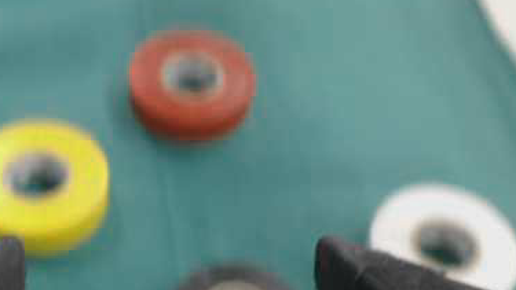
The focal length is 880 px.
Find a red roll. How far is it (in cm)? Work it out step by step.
Position in the image: (193, 77)
Endpoints: (130, 85), (255, 85)
Apparent size = 255 - 130 = 125 px
Actual size ≈ 7.3 cm
Depth = focal length × actual size / apparent size = 880 × 7.3 / 125 = 51.4 cm
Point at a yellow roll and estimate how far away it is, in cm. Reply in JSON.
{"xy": [36, 173], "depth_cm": 47.7}
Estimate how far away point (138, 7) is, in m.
0.572
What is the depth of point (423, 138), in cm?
51.6
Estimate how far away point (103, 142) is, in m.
0.501
